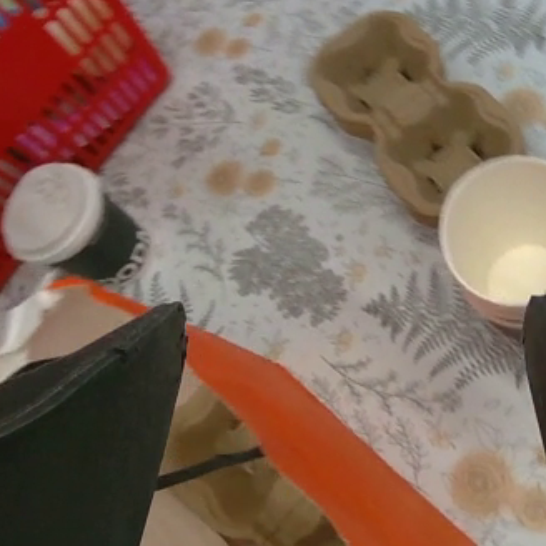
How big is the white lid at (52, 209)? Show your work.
Actual size ≈ 8.7 cm
Opposite edges: (52, 163), (52, 263)
Apparent size = 263 - 163 = 100 px
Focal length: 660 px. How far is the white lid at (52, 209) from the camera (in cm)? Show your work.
Distance = focal length × actual size / apparent size = 660 × 8.7 / 100 = 57.4 cm
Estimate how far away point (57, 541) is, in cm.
8.7
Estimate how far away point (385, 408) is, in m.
0.51
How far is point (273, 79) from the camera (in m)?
0.67
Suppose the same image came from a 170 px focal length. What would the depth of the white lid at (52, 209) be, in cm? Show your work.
Distance = focal length × actual size / apparent size = 170 × 8.7 / 100 = 14.8 cm
